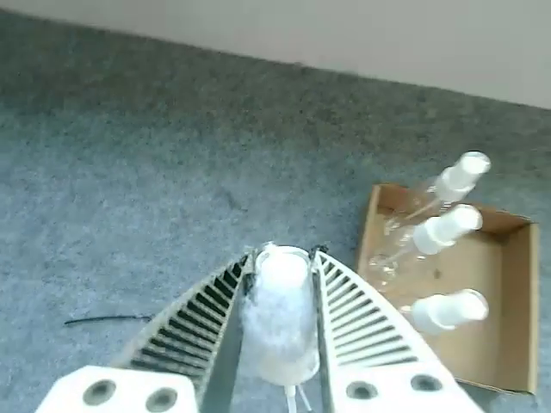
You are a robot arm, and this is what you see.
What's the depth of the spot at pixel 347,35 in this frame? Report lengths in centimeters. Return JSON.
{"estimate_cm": 41.7}
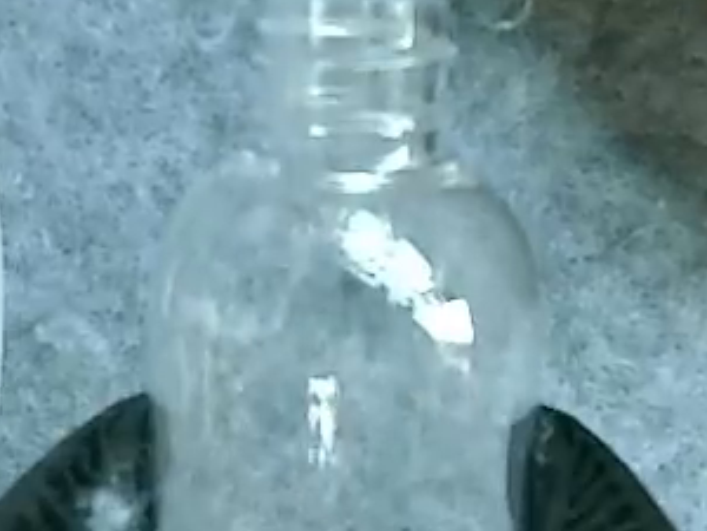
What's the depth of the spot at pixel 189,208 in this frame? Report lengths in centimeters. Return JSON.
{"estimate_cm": 16.2}
